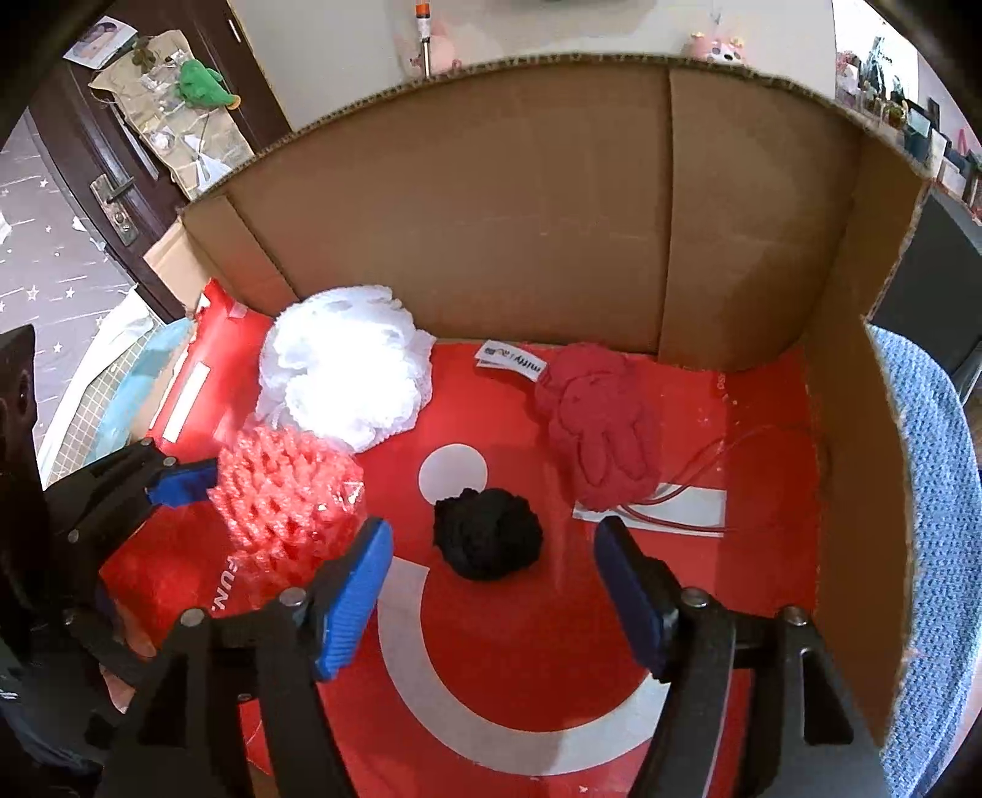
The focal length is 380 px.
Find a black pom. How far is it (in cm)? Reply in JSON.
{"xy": [489, 533], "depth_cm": 12.4}
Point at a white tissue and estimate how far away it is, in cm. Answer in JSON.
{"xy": [345, 358], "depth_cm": 14.2}
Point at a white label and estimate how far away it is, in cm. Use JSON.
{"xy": [492, 356], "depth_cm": 17.3}
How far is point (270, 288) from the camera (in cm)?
20.4
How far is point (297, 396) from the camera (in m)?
0.147
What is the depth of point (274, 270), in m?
0.188
